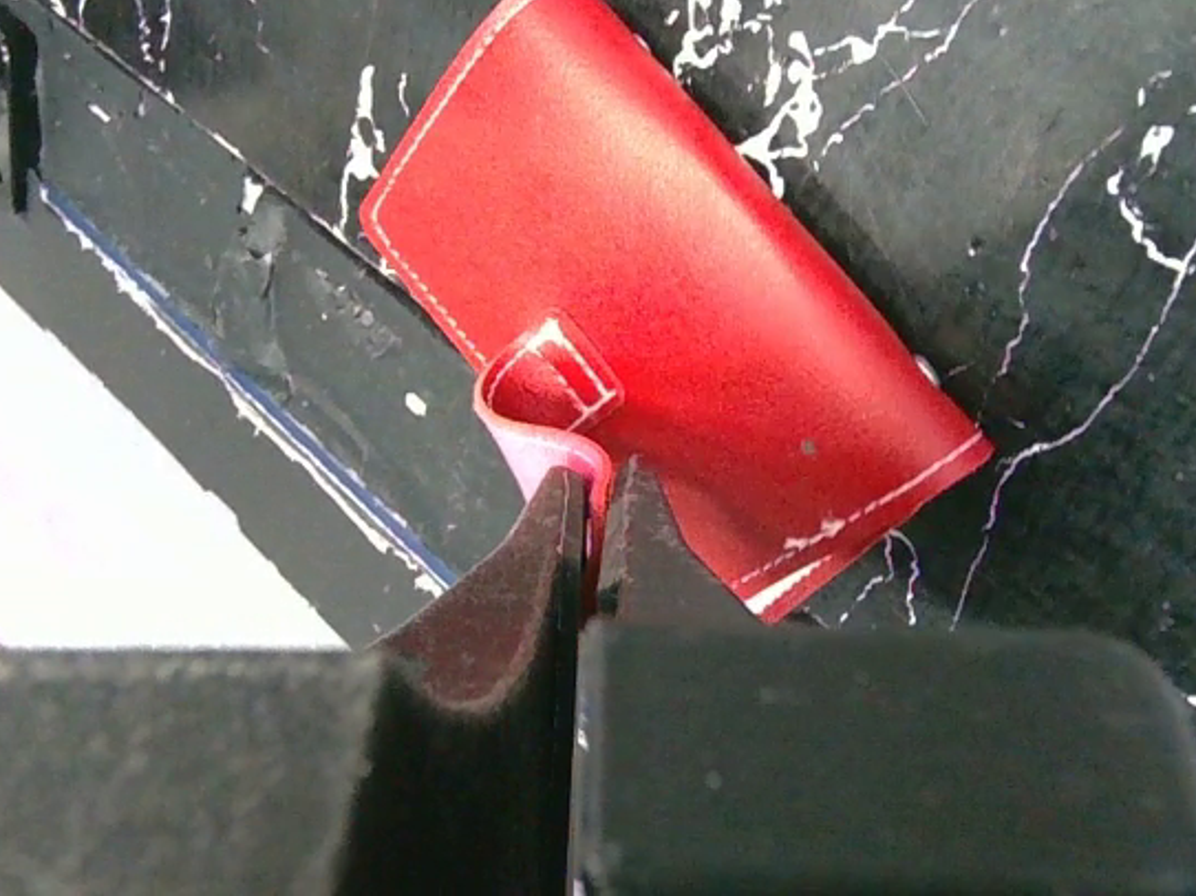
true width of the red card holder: 59 millimetres
